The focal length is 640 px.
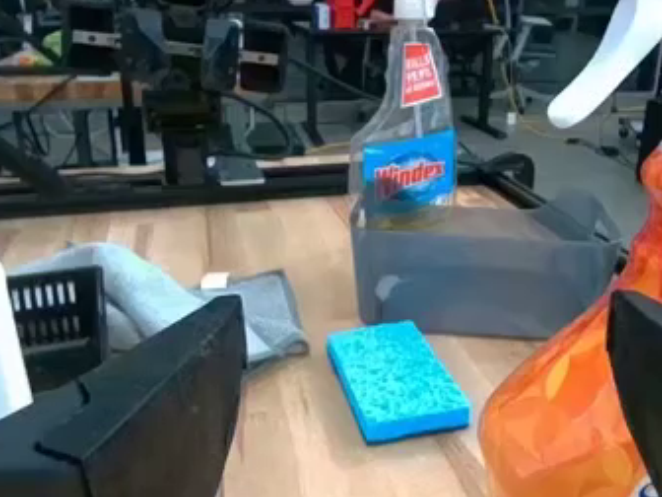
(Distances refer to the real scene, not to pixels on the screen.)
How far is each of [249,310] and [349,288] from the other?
0.096 metres

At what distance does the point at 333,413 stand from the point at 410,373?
0.053 m

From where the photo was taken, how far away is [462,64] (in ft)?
16.865

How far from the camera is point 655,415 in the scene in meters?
0.089

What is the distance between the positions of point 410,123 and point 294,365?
0.242 meters

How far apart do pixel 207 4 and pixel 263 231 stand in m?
0.229

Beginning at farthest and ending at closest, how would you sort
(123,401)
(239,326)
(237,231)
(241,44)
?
(237,231), (241,44), (239,326), (123,401)

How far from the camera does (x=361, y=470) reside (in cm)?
35.0

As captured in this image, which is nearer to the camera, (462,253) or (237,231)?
(462,253)

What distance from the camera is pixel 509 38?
16.799 ft

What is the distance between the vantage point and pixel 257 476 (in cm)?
34.7

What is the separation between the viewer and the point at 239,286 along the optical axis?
532mm

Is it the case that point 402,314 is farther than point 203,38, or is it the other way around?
point 203,38

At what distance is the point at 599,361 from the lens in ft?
0.607

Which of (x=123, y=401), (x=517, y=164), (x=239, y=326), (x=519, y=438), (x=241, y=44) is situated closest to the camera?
(x=123, y=401)

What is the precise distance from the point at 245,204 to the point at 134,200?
0.401 ft

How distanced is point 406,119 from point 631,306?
47.9 centimetres

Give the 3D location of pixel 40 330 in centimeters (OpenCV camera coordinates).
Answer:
(-20.3, 5.7, 46.9)

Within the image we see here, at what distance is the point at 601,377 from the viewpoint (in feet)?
0.599

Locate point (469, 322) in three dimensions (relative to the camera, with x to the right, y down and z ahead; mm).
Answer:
(102, 54, 466)

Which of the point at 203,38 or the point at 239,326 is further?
the point at 203,38

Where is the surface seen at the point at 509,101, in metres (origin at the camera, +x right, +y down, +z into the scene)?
(1.461, -1.200, 5.103)

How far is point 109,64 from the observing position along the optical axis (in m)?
0.561
